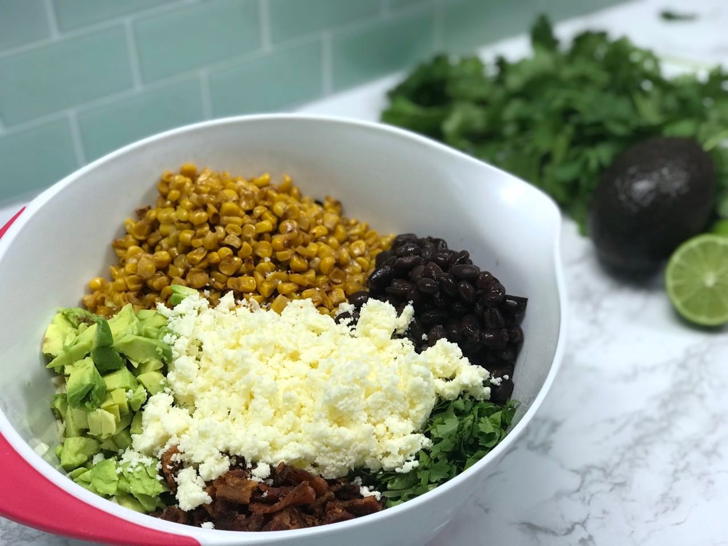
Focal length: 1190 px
How far back from the lens is the surface at (654, 274)?
[A] 204 cm
[B] 69 cm
[C] 119 cm
B
How far back from the lens is the green avocado cube at (85, 386)?
[A] 48 cm
[B] 25 cm
[C] 13 cm
[D] 7 cm
A
How far back from the lens is the crumbled cotija cheese at (296, 390)?
[A] 183 cm
[B] 25 cm
[C] 95 cm
[D] 49 cm
D
How far back from the lens is the whole avocado at (652, 203)?
[A] 65 cm
[B] 303 cm
[C] 140 cm
[D] 30 cm
A
How far back from the lens is the surface at (73, 70)?
[A] 66 cm
[B] 45 cm
A
How far back from the lens is the surface at (435, 225)?
[A] 38 cm
[B] 59 cm
[C] 16 cm
[D] 24 cm
B
Find the depth of the surface at (470, 184).
[A] 130 cm
[B] 56 cm
[C] 37 cm
[D] 86 cm
B
